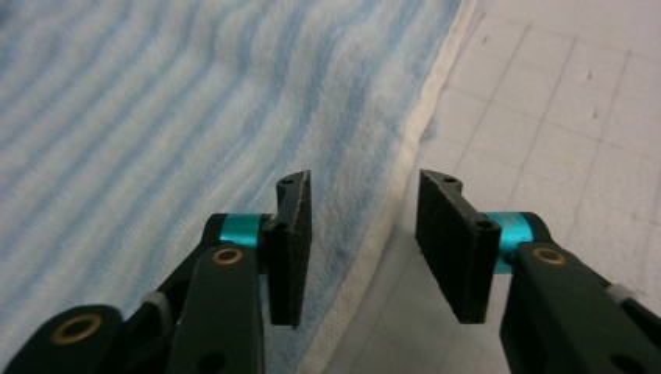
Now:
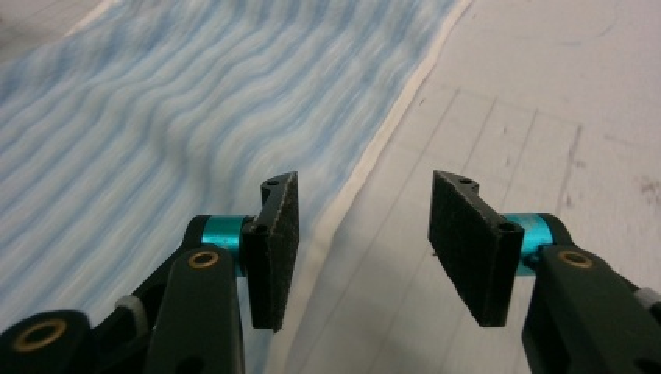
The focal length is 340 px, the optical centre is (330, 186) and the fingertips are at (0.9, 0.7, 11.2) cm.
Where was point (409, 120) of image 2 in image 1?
[469, 61]
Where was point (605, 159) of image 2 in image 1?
out of view
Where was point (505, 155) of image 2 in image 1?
[592, 105]
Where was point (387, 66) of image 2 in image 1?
out of view
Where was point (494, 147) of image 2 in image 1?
[578, 96]
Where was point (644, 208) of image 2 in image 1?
out of view
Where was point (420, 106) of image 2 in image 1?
[482, 45]
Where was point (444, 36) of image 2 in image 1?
out of view
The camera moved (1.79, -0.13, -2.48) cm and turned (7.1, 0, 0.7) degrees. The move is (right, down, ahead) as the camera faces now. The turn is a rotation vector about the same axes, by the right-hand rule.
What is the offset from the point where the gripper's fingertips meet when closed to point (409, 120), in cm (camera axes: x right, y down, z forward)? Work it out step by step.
In image 1: (469, 61)
Lens distortion: small
With the camera's turn undone = (469, 61) rotated by (-7.1, 0, -0.7) degrees = (463, 105)
Disparity in x = 463 - 409 = 54 px
Pixels from centre = 463 - 330 = 133 px
Depth = (focal length * move right - pixels from centre * move ahead) / disparity = (340 * 1.79 - 133 * (-2.48)) / 54 = (608.6 - (-329.84)) / 54 = 938.44 / 54 = 17.4 cm
Right of the camera = (x - centre x) * depth / focal length = (409 - 330) * 17.4 / 340 = 4.0 cm
Down from the camera = (y - centre y) * depth / focal length = (120 - 186) * 17.4 / 340 = -3.4 cm
Offset = (right, down, depth) - fingertips = (4.0, -3.4, 17.4) - (0.9, 0.7, 11.2) = (3.1, -4.1, 6.2) cm
Between the fingers? no
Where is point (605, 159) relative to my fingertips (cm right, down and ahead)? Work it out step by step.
In image 1: out of view, so can't triangulate
Estimated depth: about 14.6 cm
Right of the camera: about 12.0 cm
Down from the camera: about -1.2 cm
Offset = (right, down, depth) - fingertips = (12.0, -1.2, 14.6) - (0.9, 0.7, 11.2) = (11.1, -1.9, 3.4) cm
Between the fingers? no
